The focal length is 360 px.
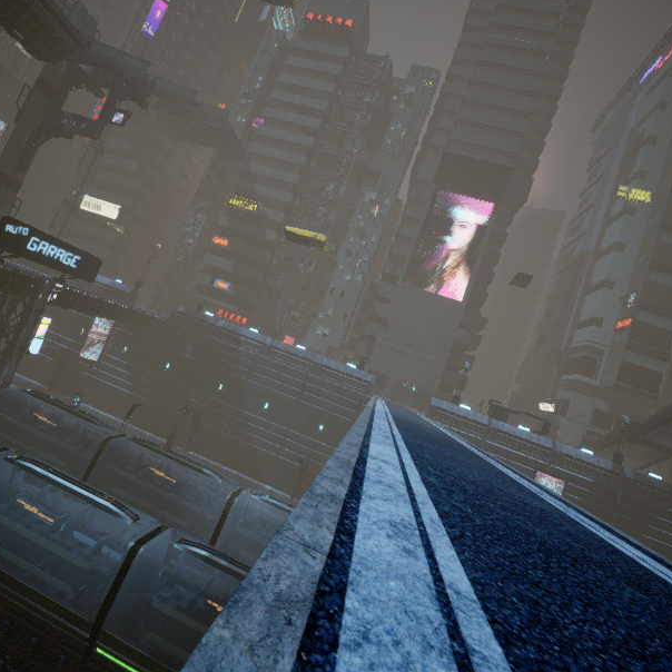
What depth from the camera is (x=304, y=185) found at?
52.0m

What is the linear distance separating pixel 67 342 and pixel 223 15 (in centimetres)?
6166

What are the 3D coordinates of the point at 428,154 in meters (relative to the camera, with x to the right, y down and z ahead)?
(13.89, -27.37, 53.86)

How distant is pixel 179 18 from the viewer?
5711cm

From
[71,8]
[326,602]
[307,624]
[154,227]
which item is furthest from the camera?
[154,227]

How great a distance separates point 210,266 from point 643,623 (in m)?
53.7

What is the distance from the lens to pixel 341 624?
4.58 ft

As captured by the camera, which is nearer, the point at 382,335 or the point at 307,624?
the point at 307,624

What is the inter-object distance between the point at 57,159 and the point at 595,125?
114m

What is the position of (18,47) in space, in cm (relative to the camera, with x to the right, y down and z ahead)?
(-5759, -5224, 6294)

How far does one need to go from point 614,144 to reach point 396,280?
53437 millimetres

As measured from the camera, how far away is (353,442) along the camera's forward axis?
17.1ft

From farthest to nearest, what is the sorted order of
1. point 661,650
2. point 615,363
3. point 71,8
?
point 615,363, point 71,8, point 661,650

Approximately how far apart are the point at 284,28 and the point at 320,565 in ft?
299

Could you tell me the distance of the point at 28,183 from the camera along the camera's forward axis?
65.3 meters

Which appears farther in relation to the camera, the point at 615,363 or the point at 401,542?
the point at 615,363

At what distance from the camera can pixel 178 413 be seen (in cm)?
3788

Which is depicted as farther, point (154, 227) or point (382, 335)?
point (154, 227)

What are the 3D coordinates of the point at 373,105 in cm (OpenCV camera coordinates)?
(556, -3500, 5404)

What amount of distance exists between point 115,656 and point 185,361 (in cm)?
2943

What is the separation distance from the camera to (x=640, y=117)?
200ft

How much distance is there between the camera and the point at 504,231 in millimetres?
51350

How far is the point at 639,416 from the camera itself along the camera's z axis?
5041cm
